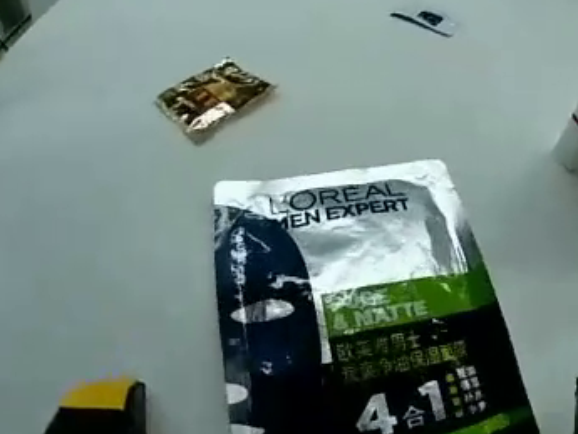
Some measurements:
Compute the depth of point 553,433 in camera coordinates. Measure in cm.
9.6 centimetres

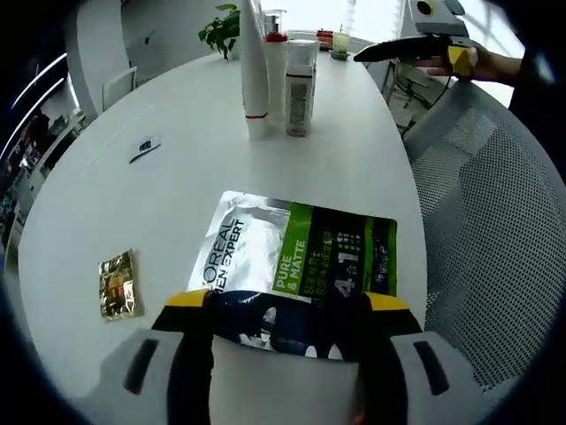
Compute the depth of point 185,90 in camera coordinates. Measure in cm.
38.3 centimetres

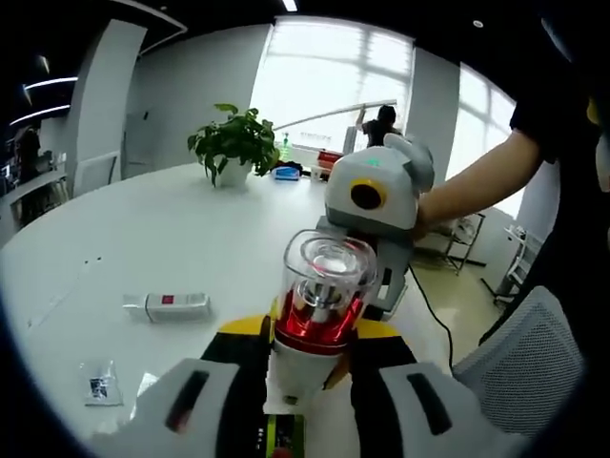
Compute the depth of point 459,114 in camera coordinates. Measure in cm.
166.5 centimetres

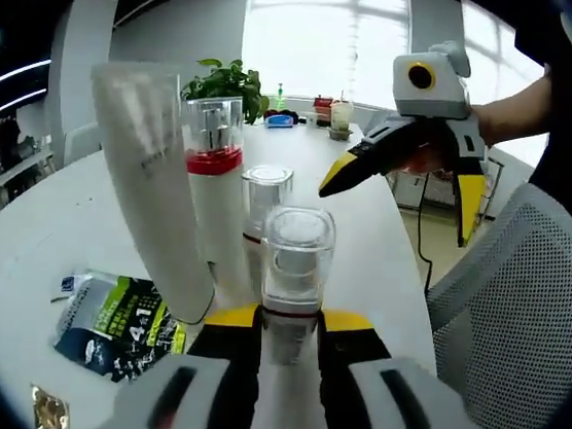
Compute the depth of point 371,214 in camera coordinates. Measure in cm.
33.7 centimetres

